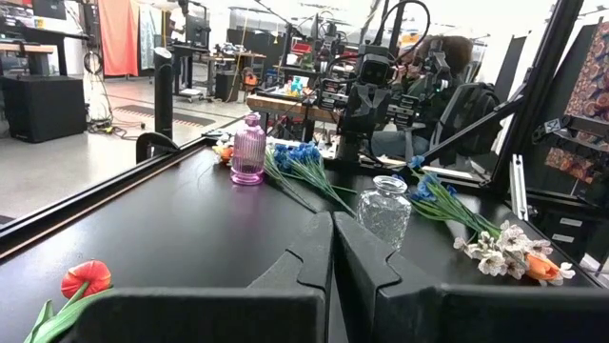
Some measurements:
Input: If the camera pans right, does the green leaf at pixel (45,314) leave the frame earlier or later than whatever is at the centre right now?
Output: Earlier
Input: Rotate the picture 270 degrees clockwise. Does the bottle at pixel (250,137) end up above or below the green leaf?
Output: Above
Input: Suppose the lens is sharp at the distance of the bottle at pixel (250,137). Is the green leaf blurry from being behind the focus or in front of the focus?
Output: In front of the focus
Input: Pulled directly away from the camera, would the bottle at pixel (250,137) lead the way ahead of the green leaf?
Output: Yes
